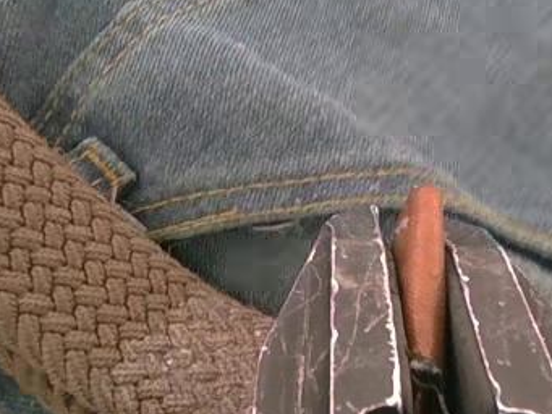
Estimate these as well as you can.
Between the spot at [436, 125] and the spot at [161, 325], the one closer to the camera is the spot at [161, 325].
Between the spot at [436, 125] and the spot at [475, 181], the distance is 1.7 cm.
In this image, the depth of the spot at [319, 52] is roughly 15.7 cm.
A straight line from the spot at [161, 325] to the spot at [99, 408] would be 1.5 cm long.
